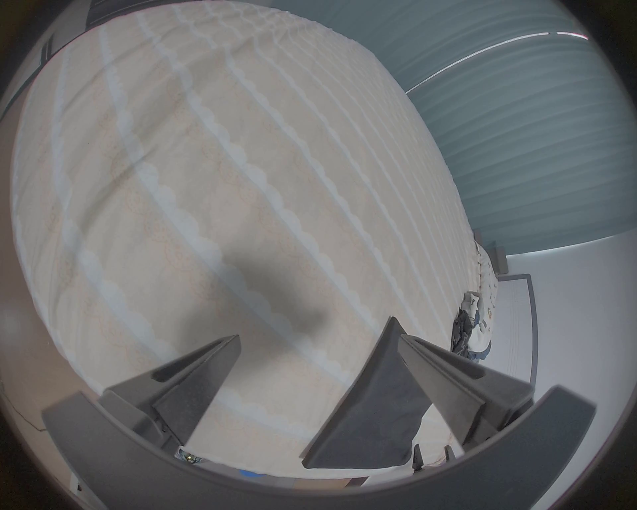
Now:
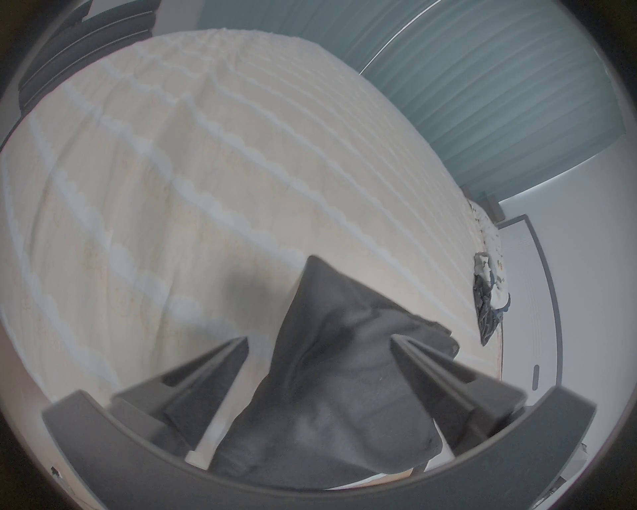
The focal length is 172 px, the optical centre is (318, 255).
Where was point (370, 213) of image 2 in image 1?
[355, 184]
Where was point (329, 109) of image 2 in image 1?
[352, 98]
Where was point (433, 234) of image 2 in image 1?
[424, 243]
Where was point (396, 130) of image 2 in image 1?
[418, 145]
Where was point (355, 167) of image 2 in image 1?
[355, 144]
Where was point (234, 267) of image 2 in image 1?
[199, 160]
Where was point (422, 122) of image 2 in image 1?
[451, 156]
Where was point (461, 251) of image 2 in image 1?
[451, 279]
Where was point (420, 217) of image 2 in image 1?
[414, 221]
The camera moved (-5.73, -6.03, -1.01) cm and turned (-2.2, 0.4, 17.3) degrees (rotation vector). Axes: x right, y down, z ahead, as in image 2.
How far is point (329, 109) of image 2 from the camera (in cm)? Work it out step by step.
Match in image 1: (352, 98)
Lens distortion: too large to triangulate
Depth by eye ≈ 28.1 cm
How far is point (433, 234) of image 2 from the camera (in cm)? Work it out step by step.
Match in image 1: (424, 243)
Lens distortion: too large to triangulate
Depth by eye ≈ 36.2 cm
